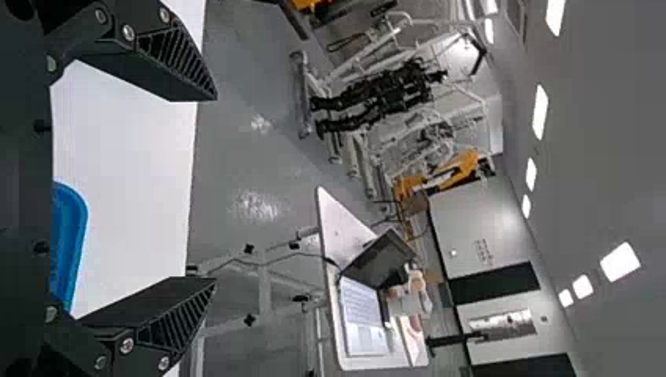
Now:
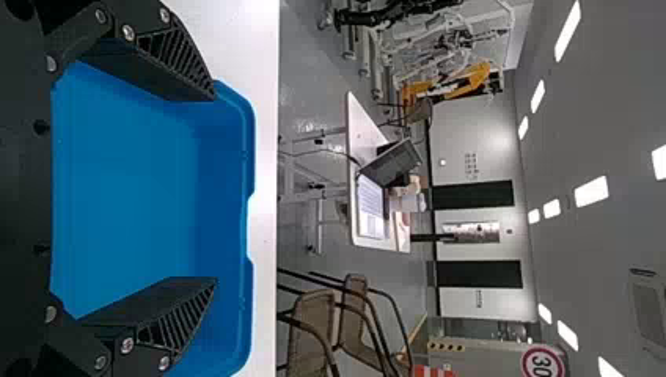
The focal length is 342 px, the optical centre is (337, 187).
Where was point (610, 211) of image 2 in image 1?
[649, 281]
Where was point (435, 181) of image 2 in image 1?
[450, 273]
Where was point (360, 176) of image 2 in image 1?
[341, 280]
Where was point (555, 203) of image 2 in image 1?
[584, 280]
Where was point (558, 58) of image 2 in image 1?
[540, 138]
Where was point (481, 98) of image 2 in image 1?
[476, 183]
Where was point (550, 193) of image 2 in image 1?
[575, 270]
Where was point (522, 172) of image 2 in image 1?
[538, 251]
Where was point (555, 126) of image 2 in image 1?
[557, 199]
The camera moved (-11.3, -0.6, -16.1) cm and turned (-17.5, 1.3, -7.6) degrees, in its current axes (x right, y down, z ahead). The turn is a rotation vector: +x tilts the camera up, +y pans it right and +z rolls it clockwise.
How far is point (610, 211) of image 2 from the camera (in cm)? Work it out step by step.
In image 1: (649, 281)
Lens distortion: small
Without the rotation = (649, 281) rotated by (17.5, -1.3, 7.6) degrees = (612, 211)
Disparity in x = 612 - 610 = 2 px, too small to triangulate
Depth by eye ~ 381.5 cm
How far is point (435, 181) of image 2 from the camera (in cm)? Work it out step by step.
In image 1: (450, 273)
Lens distortion: small
Without the rotation = (450, 273) rotated by (17.5, -1.3, 7.6) degrees = (433, 180)
Disparity in x = 433 - 435 = -2 px, too small to triangulate
Depth by eye ~ 759.4 cm
